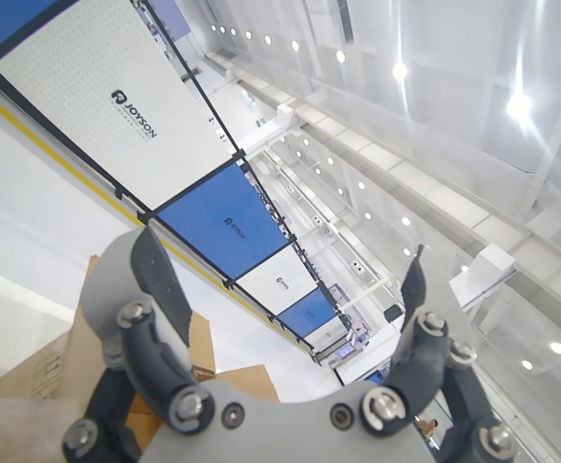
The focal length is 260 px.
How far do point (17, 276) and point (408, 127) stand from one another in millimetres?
6935

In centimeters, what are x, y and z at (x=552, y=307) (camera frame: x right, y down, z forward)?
(489.0, 138.2, 416.9)

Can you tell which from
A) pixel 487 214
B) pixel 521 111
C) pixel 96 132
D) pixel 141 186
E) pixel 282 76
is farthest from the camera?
pixel 282 76

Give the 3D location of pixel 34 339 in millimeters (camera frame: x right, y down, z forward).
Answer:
(-402, 176, 407)

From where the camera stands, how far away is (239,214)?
2965 millimetres

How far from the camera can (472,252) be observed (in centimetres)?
537.1

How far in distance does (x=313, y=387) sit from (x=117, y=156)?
4493 mm

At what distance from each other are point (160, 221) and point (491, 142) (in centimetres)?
577.4

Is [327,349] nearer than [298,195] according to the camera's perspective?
Yes

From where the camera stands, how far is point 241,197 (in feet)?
9.313

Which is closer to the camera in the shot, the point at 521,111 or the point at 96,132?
the point at 96,132

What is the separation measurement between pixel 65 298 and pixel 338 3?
23.362ft

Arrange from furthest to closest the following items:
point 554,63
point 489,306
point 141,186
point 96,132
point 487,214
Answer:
1. point 489,306
2. point 487,214
3. point 554,63
4. point 141,186
5. point 96,132

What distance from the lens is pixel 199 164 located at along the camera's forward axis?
2427 millimetres

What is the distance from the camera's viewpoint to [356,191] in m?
8.141

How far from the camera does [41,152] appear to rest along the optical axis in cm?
171.6

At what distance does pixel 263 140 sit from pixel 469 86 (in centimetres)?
523.1

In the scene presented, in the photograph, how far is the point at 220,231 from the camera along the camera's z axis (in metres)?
3.002

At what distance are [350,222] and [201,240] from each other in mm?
6234

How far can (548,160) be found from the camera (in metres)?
3.791

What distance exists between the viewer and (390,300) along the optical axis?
7.354 m

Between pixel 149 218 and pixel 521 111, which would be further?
pixel 521 111

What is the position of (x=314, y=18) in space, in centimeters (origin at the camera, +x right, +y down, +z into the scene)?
(78.9, -500.3, 589.3)
